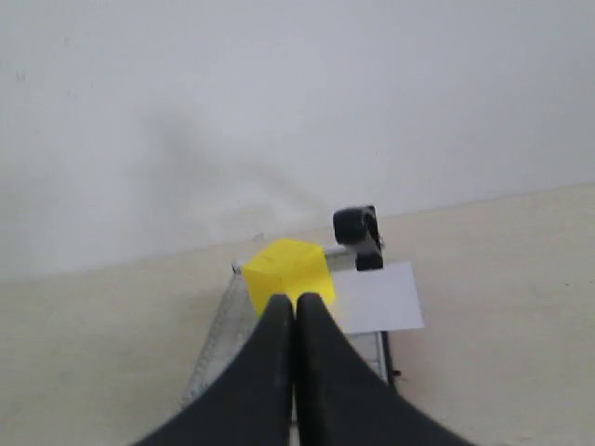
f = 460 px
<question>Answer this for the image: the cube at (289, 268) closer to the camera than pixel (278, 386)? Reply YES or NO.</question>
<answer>NO</answer>
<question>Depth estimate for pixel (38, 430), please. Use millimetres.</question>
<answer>464 millimetres</answer>
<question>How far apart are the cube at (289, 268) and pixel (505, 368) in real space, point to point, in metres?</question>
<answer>0.198 metres</answer>
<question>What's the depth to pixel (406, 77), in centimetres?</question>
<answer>60.9 centimetres</answer>
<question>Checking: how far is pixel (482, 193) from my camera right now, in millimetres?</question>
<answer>661 millimetres</answer>
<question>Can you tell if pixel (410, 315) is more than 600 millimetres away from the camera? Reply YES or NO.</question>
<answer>NO</answer>
